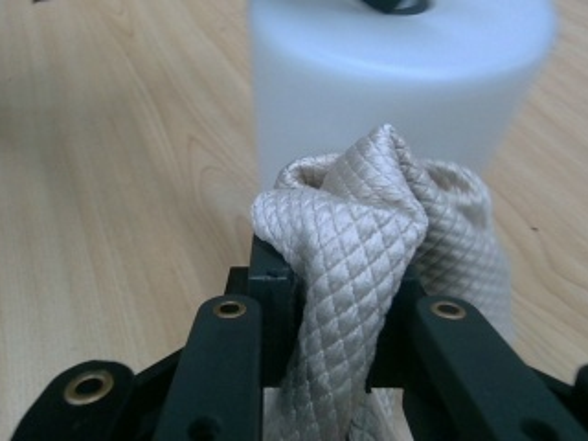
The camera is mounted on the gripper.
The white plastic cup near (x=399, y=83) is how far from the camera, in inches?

about 3.5 in

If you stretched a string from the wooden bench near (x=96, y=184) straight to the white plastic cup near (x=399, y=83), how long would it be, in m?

about 0.195 m

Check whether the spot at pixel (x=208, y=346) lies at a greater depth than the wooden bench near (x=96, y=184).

no

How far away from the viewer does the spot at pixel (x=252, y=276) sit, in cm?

about 7.7 cm

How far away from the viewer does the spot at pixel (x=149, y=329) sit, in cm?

about 17.6 cm

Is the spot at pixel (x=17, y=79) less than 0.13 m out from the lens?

no

